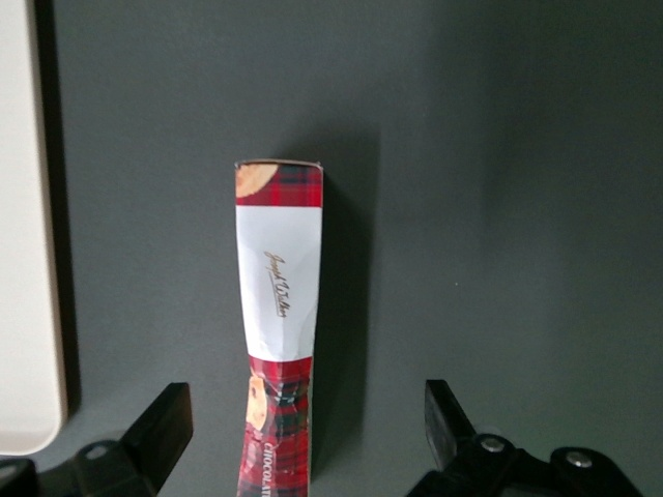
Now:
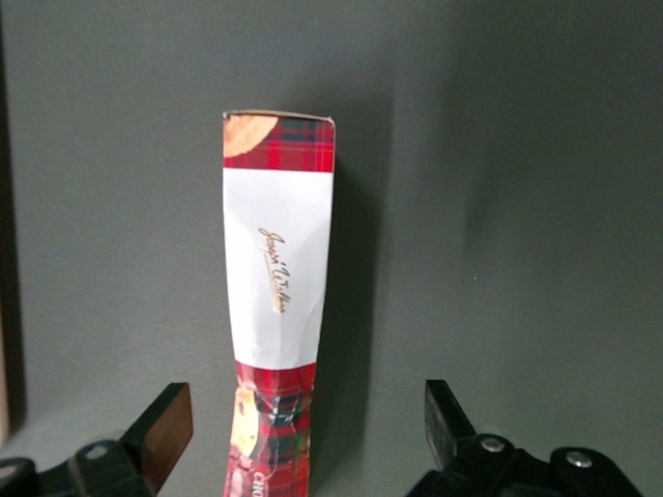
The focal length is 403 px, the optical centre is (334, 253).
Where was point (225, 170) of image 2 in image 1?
[237, 207]
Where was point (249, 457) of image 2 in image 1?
[260, 431]
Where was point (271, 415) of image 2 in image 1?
[277, 398]
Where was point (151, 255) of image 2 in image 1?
[180, 268]
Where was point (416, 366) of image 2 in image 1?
[407, 360]
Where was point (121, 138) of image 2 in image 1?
[154, 171]
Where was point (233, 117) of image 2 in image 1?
[243, 166]
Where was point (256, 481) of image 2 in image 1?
[266, 450]
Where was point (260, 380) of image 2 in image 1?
[268, 370]
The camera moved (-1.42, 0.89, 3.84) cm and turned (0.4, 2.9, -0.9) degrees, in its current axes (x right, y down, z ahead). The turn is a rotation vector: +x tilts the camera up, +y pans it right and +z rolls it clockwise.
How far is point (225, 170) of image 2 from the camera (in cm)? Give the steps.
Same point in image 1: (237, 207)
Lens distortion: small
Without the rotation = (237, 207) rotated by (-0.4, -2.9, 0.9) degrees = (216, 208)
Parallax in y = 208 − 170 = 38 px
Pixels from centre = 208 − 253 = -45 px
Depth = (focal length × move down − pixels from centre × move ahead) ÷ parallax = (403 × 0.89 − (-45) × 3.84) ÷ 38 = (358.67 − (-172.8)) ÷ 38 = 531.47 ÷ 38 = 14.0 cm
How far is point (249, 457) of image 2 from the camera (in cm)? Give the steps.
Same point in image 1: (260, 431)
Lens distortion: small
Without the rotation = (260, 431) rotated by (-0.4, -2.9, 0.9) degrees = (236, 435)
Parallax in y = 435 − 457 = -22 px
Pixels from centre = 435 − 253 = 182 px
Depth = (focal length × move down − pixels from centre × move ahead) ÷ parallax = (403 × 0.89 − 182 × 3.84) ÷ (-22) = (358.67 − 698.88) ÷ (-22) = -340.21 ÷ (-22) = 15.5 cm
